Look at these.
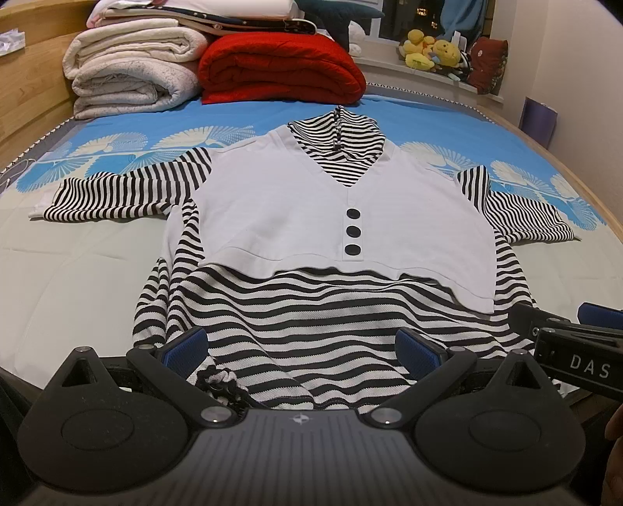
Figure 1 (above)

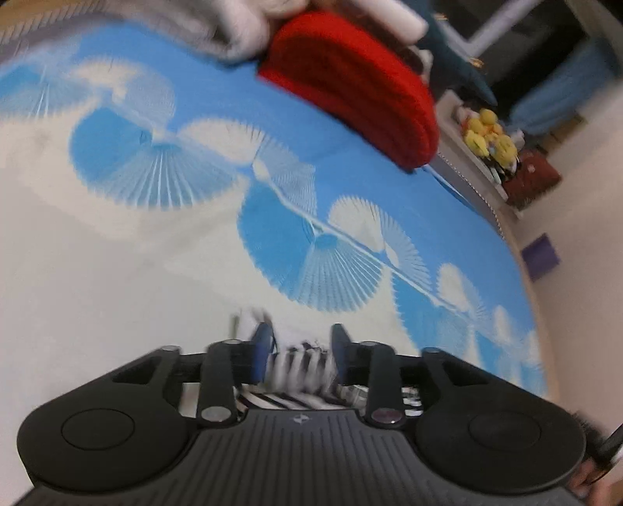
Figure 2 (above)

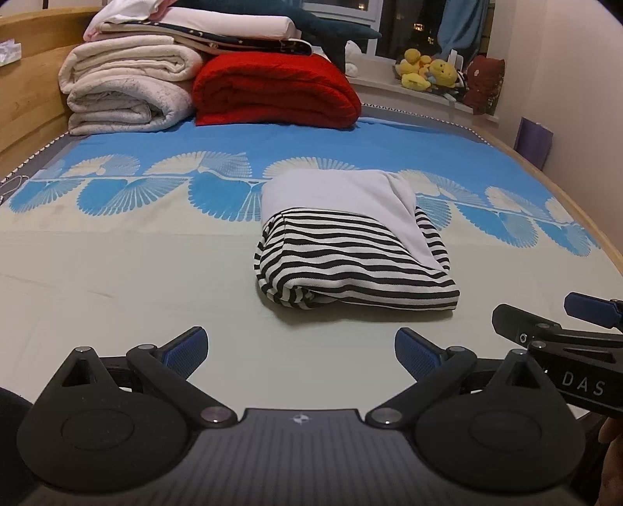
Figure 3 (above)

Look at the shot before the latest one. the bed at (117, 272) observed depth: 10 in.
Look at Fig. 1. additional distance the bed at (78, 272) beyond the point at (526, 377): 9 in.
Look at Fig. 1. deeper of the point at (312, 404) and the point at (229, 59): The point at (229, 59).
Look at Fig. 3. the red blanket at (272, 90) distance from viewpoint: 31 in.
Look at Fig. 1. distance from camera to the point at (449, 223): 16 in.
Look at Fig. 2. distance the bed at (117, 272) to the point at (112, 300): 1 in.
